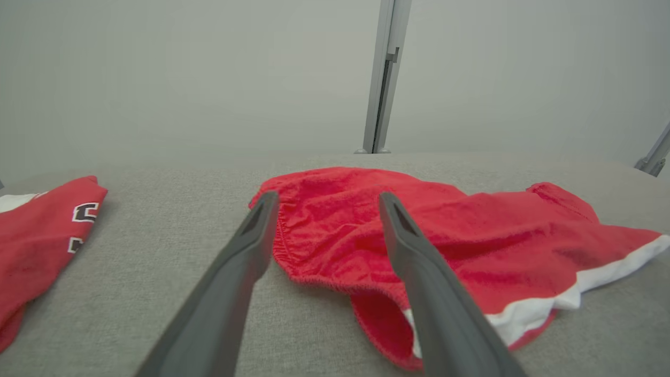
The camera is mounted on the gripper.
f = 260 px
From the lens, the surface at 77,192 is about 0.250 metres away.
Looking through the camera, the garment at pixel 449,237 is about 0.196 metres away.
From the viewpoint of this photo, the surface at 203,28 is 0.520 metres away.
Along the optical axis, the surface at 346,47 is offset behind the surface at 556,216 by 0.351 metres.
